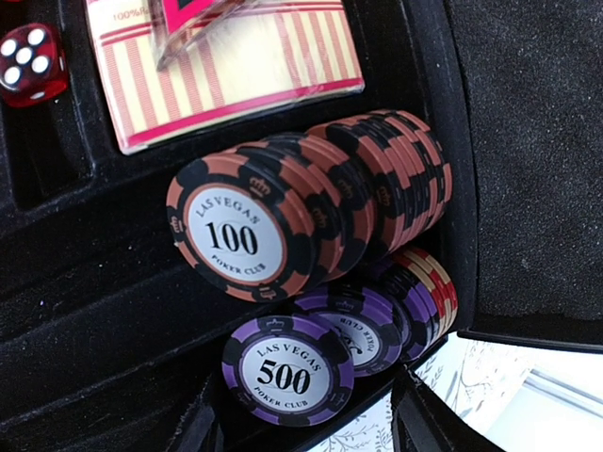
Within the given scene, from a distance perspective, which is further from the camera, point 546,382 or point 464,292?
point 546,382

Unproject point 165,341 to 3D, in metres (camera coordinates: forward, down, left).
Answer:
(0.074, 0.030, 0.036)

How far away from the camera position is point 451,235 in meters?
0.098

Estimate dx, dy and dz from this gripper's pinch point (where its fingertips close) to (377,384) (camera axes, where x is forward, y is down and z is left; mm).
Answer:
(8, 4, -25)

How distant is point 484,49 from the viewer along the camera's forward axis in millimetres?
80

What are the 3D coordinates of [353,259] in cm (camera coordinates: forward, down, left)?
(7.7, 0.9, -1.2)

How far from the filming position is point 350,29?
79mm

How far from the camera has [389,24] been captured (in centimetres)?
7.6

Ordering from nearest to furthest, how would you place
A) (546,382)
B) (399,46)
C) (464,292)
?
(399,46)
(464,292)
(546,382)

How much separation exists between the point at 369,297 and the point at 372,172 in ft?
0.115

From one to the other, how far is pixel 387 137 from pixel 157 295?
7.2 cm

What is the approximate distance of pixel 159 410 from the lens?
86mm

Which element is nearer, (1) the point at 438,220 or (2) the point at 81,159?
(2) the point at 81,159

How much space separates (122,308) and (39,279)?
0.024 m

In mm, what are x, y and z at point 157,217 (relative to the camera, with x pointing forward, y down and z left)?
(78, -2, 38)

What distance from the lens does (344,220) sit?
0.070 metres

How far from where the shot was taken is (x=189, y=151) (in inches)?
2.57

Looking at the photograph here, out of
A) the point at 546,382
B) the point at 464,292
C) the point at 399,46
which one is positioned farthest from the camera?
the point at 546,382

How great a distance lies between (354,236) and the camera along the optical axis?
73mm

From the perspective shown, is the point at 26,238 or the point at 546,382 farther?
the point at 546,382

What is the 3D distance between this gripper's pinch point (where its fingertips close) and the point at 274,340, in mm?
25

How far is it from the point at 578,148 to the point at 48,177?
5.97 inches

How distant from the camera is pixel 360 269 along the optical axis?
3.60 inches

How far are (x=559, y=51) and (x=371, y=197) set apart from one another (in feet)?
0.258

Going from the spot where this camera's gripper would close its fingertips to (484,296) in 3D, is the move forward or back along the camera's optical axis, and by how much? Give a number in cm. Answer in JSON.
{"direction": "forward", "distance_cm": 2.2}

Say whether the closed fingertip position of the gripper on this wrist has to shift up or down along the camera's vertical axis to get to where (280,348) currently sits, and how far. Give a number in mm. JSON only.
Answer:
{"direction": "up", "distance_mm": 19}

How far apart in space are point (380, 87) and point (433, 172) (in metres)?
0.030
